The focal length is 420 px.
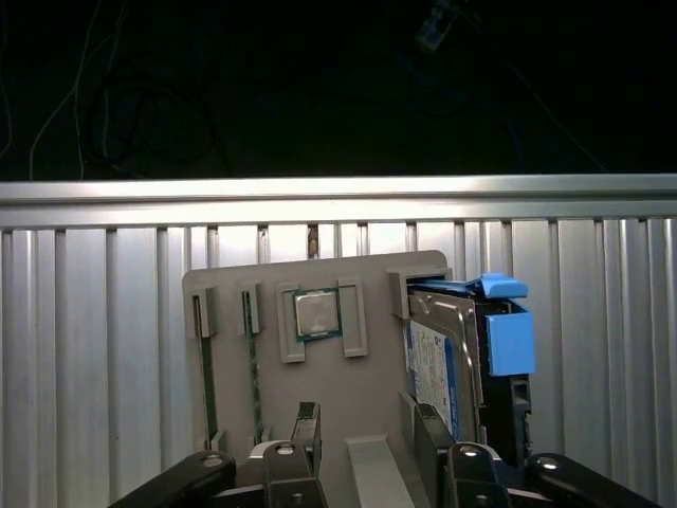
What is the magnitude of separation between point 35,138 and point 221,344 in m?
1.166

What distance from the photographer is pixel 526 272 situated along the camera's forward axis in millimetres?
344

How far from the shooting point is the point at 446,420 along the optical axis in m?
0.229

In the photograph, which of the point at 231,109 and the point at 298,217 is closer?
the point at 298,217

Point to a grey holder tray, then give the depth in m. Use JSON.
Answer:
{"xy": [365, 279], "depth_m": 0.330}

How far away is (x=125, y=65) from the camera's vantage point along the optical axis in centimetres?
114.4

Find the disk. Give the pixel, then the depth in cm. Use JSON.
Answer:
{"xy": [454, 365], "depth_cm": 21.2}

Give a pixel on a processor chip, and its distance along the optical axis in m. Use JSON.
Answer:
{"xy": [315, 313], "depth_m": 0.318}

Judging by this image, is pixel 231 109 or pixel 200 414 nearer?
pixel 200 414

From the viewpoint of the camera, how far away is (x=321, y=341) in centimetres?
32.6

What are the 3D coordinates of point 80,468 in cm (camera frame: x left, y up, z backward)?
(20.1, -16.3, -32.2)

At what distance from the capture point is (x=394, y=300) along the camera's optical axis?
1.042 feet

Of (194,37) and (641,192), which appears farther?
(194,37)

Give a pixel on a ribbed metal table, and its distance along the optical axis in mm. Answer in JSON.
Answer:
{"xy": [96, 350], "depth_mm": 326}

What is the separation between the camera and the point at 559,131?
1201mm

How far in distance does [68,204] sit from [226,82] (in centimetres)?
94.0

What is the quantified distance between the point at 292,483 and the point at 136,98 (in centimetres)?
128.2

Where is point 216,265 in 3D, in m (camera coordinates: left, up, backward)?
(0.098, -0.004, -0.334)

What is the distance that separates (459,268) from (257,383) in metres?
0.185

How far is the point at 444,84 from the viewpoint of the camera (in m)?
1.183

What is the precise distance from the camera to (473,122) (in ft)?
3.887
